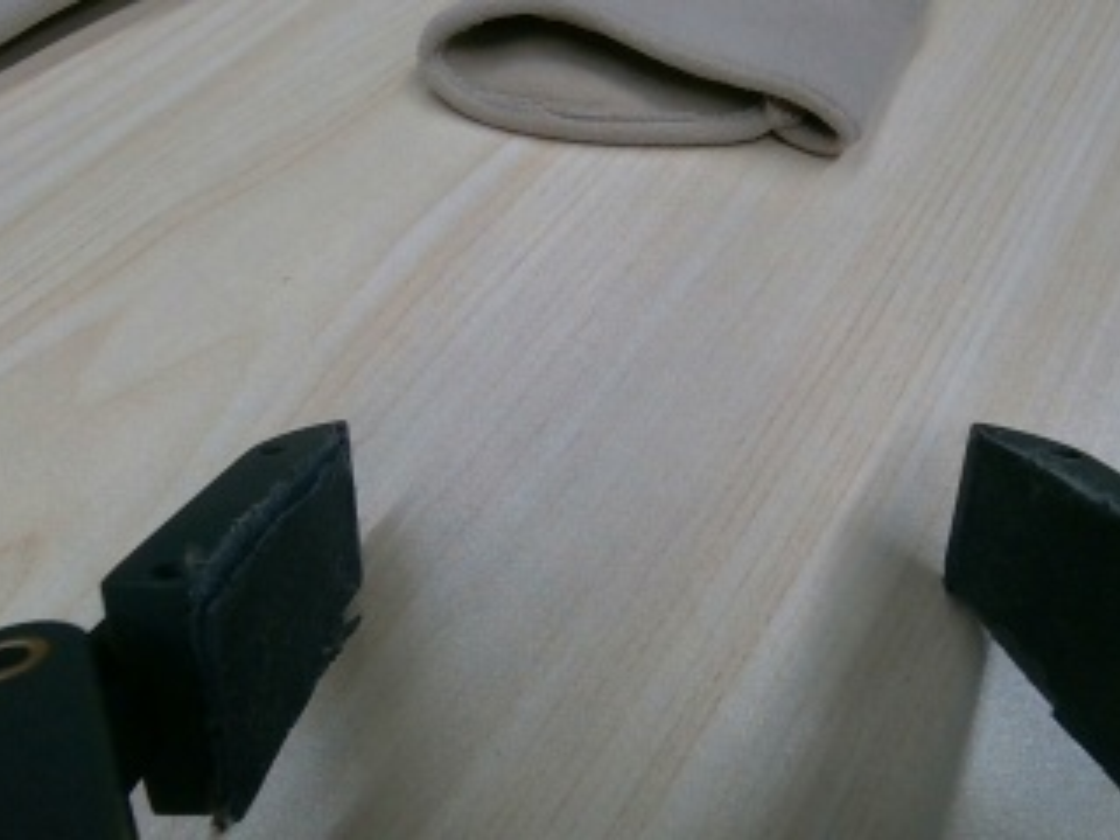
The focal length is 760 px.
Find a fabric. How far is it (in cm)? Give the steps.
Pixel: (596, 71)
Endpoints: (425, 77), (894, 77)
Span in the image = 894 − 425 = 469 px
Real span ≈ 9.2 cm
Depth = focal length × real span ÷ span in the image = 760 × 9.2 ÷ 469 = 14.9 cm
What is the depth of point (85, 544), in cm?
10.6
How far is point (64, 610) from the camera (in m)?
0.102
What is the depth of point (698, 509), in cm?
10.9
